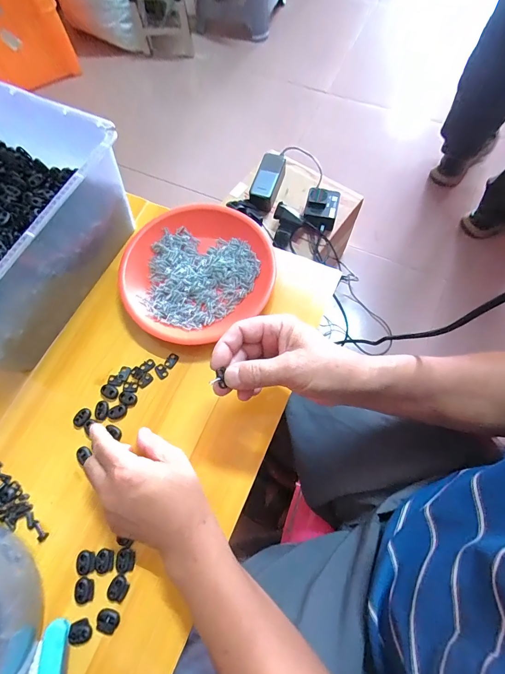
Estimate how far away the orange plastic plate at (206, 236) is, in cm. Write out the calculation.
Endpoints: (118, 272), (276, 272)
Physical span ≈ 20.4 cm
Apparent span = 276 − 118 = 158 px
Focal length ≈ 340 px
Distance = focal length × physical span ÷ apparent span = 340 × 20.4 ÷ 158 = 43.9 cm
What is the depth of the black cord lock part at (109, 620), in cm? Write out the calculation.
Endpoints: (108, 608), (108, 635)
Physical span ≈ 2.6 cm
Apparent span = 635 − 608 = 27 px
Distance = focal length × physical span ÷ apparent span = 340 × 2.6 ÷ 27 = 32.7 cm
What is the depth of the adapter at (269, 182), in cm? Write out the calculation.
Endpoints: (280, 153), (257, 209)
Physical span ≈ 14.0 cm
Apparent span = √((280 − 257)² + (209 − 153)²) = 61 px
Distance = focal length × physical span ÷ apparent span = 340 × 14.0 ÷ 61 = 78.0 cm
